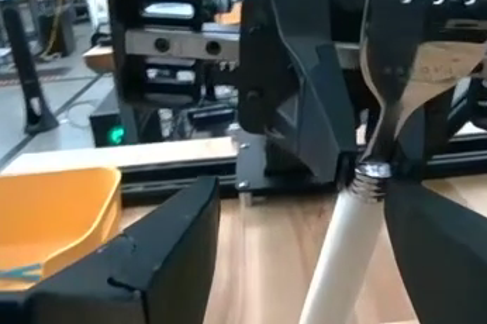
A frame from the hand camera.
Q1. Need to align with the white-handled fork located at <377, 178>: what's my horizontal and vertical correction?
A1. 16 millimetres to the right and 5 millimetres up

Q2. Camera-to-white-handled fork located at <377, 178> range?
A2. 108 millimetres

